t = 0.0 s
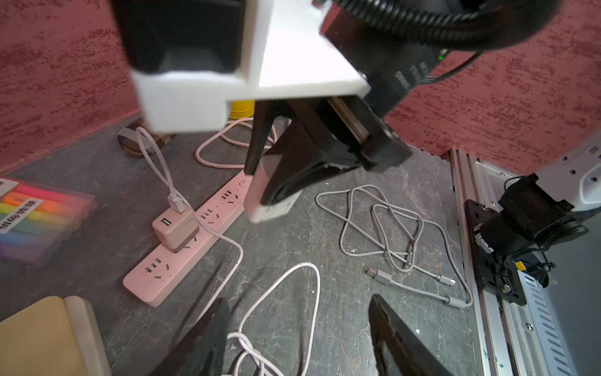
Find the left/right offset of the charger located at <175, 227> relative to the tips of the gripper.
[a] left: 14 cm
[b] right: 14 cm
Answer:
[a]
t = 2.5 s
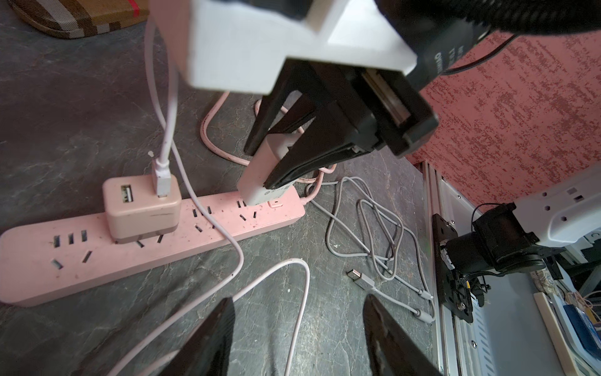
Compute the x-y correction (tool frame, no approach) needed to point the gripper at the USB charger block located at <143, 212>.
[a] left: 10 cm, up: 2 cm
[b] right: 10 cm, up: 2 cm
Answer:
[a]
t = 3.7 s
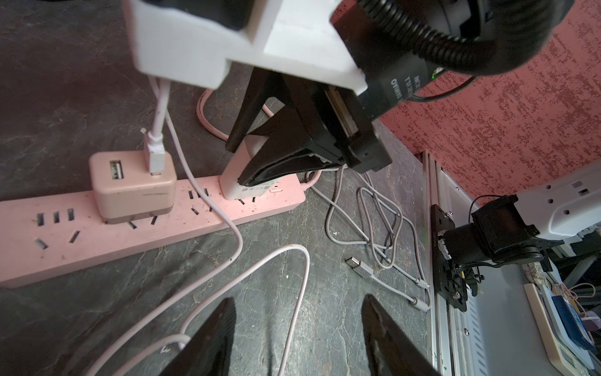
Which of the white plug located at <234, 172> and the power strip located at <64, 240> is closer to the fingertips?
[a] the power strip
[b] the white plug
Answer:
[b]
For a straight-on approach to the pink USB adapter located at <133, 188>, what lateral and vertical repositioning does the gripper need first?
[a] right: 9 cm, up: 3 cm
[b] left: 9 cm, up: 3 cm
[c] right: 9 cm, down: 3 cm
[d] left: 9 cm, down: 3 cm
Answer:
[b]
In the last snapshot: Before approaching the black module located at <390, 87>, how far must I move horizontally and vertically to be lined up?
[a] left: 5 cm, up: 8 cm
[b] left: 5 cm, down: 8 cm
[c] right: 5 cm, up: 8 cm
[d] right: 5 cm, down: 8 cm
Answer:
[c]
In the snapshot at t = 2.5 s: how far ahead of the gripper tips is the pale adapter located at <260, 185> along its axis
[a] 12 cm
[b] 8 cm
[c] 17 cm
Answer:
[b]
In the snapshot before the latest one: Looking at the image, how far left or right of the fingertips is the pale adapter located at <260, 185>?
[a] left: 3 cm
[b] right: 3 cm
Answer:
[a]
